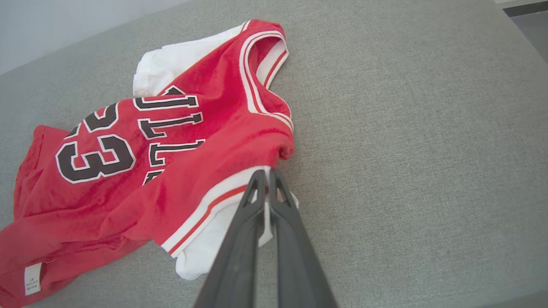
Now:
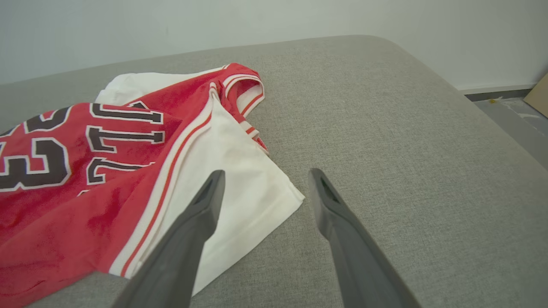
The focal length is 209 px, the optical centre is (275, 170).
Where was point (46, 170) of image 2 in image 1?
[117, 160]
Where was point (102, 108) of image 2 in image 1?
[144, 100]
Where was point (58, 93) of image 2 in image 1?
[91, 72]
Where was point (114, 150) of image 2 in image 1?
[164, 135]
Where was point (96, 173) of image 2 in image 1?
[156, 158]
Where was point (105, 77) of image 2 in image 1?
[128, 47]
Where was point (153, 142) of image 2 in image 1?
[194, 122]
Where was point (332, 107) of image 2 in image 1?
[363, 66]
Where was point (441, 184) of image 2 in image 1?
[466, 152]
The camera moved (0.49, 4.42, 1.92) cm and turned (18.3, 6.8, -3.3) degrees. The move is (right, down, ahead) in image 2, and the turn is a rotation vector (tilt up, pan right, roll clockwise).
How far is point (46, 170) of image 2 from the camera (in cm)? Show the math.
Match in image 1: (117, 160)
Lens distortion: too large to triangulate
Estimated depth ≈ 16.8 cm
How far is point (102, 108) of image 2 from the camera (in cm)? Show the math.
Match in image 1: (144, 100)
Lens distortion: small
Corrected for the turn = (144, 100) rotated by (-18.3, -6.8, 3.3) degrees = (119, 158)
Parallax in y = 158 - 108 = 50 px
Pixels from centre = 158 - 170 = -12 px
Depth = (focal length × move down - pixels from centre × move ahead) / parallax = (209 × 4.42 - (-12) × 1.92) / 50 = (923.78 - (-23.04)) / 50 = 946.82 / 50 = 18.9 cm
